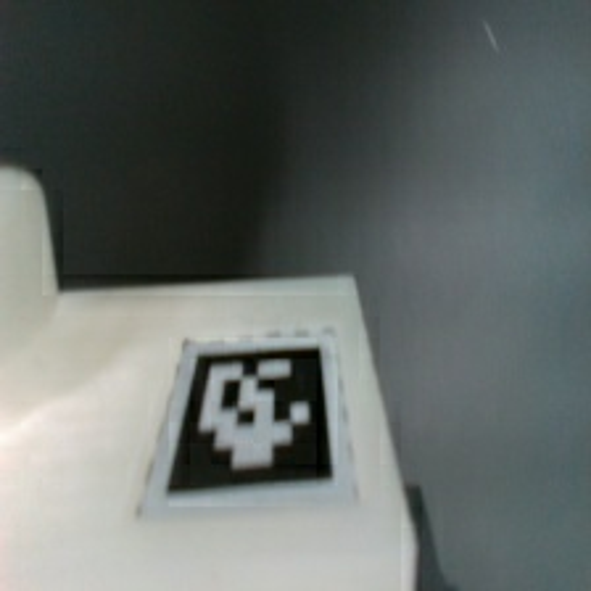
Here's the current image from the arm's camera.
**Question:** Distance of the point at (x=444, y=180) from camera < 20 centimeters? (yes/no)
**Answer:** Yes

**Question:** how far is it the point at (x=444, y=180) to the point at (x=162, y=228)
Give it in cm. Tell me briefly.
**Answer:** Estimated: 8.3 centimeters.

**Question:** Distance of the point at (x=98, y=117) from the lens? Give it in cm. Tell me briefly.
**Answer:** 11.2 centimeters or so.

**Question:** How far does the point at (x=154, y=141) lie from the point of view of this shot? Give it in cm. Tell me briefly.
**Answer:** Somewhere near 11.5 centimeters.

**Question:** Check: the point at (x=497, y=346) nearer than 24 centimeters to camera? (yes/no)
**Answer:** Yes

